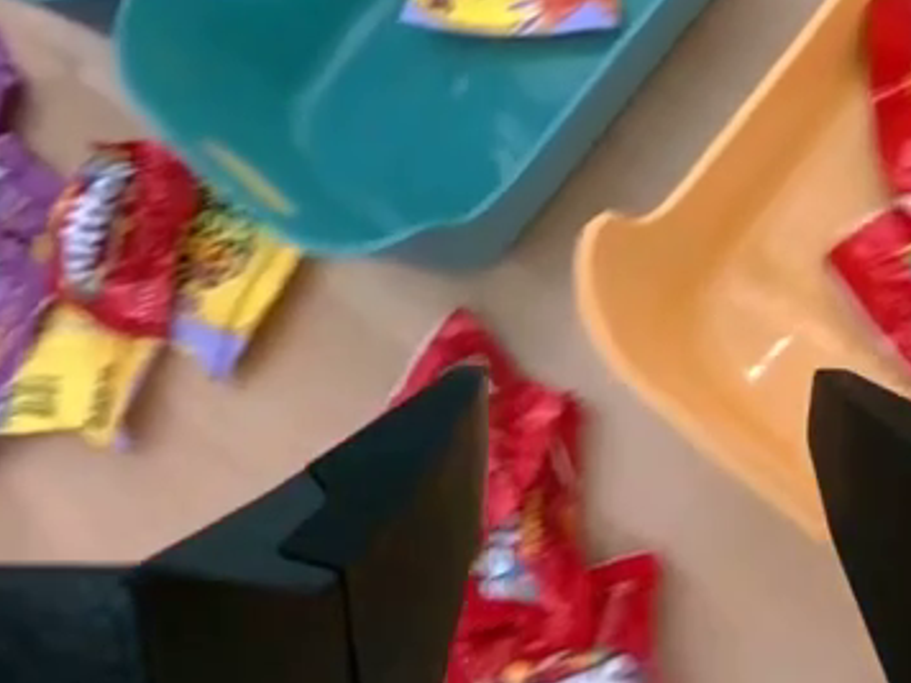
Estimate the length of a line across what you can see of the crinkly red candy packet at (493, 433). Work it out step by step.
Actual span ≈ 11.1 cm
Edge pixels: (464, 309), (546, 653)
Apparent span = √((546 - 464)² + (653 - 309)²) = 354 px
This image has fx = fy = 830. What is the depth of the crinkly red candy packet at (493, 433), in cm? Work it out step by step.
Depth = focal length · actual span / apparent span = 830 · 11.1 / 354 = 26.0 cm
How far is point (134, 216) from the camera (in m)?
0.303
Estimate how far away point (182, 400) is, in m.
0.314
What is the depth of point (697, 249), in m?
0.251
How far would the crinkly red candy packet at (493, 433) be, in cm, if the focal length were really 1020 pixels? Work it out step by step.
Depth = focal length · actual span / apparent span = 1020 · 11.1 / 354 = 32.0 cm
